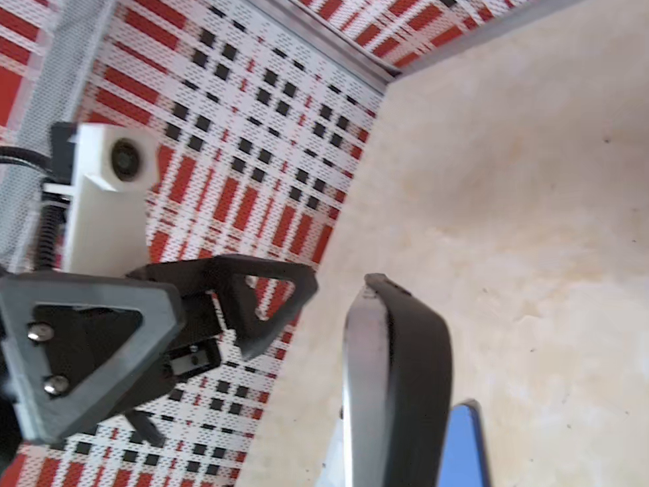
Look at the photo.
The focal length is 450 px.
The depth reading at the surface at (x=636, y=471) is 20.8 cm.
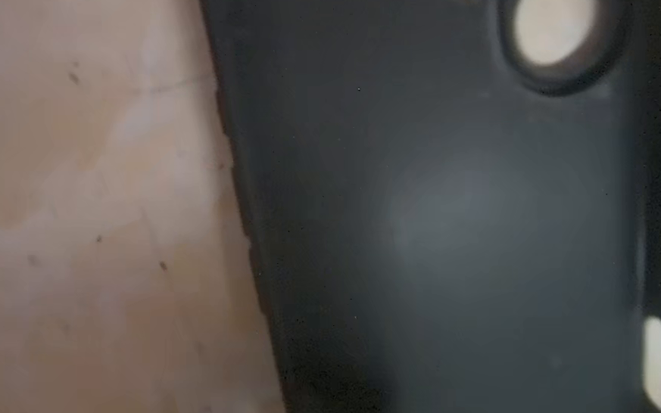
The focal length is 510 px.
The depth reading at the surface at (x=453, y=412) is 11.0 cm.
